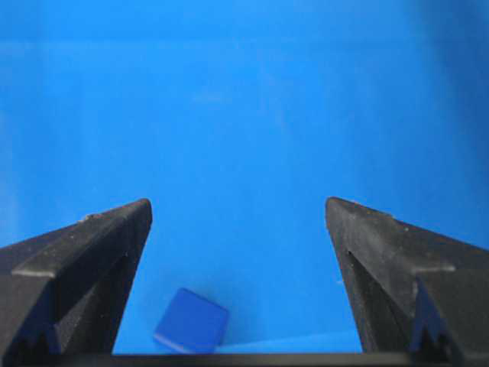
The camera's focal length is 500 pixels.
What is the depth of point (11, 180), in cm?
40.7
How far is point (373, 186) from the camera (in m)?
0.436
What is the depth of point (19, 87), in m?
0.444
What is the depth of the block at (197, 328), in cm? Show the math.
True size ≈ 4.5 cm
Opposite edges: (165, 312), (222, 340)
Size in the image = sqrt((222 - 165)^2 + (340 - 312)^2) = 64 px
Depth = focal length * true size / size in the image = 500 * 4.5 / 64 = 35.2 cm
